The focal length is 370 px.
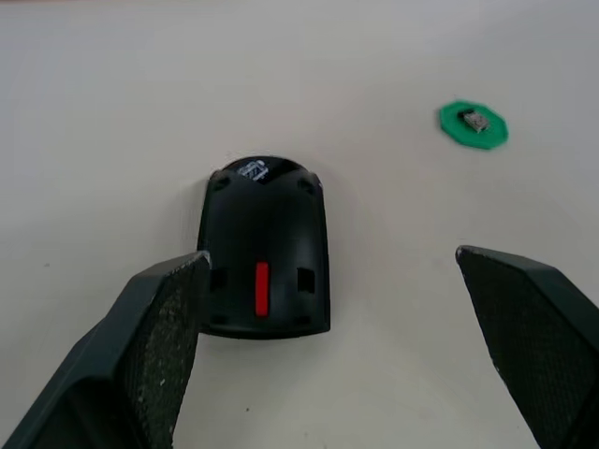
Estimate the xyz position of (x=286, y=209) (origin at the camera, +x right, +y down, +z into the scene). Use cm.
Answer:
(-0.7, -0.9, 17.1)

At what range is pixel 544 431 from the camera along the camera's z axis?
0.225 feet

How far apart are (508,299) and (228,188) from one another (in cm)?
13.2

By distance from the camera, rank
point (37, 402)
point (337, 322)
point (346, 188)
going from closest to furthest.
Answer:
1. point (37, 402)
2. point (337, 322)
3. point (346, 188)

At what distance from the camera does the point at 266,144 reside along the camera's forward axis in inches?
8.99

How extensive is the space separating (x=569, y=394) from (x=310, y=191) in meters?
0.135

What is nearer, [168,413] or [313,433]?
[168,413]

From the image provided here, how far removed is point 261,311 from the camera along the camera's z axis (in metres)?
0.145

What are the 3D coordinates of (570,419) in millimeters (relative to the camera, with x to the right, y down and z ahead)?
(46, 33, 62)

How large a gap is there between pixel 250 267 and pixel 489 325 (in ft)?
0.309

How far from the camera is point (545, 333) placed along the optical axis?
6.7 cm

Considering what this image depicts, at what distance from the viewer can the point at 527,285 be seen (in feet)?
0.235

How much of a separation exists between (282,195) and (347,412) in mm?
98

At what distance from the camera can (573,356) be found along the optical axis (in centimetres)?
6.1

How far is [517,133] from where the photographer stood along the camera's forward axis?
0.257 metres

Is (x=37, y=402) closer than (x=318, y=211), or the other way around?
(x=37, y=402)

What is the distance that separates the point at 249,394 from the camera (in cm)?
14.0

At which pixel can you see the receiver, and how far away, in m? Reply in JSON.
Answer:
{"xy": [476, 120], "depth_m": 0.252}
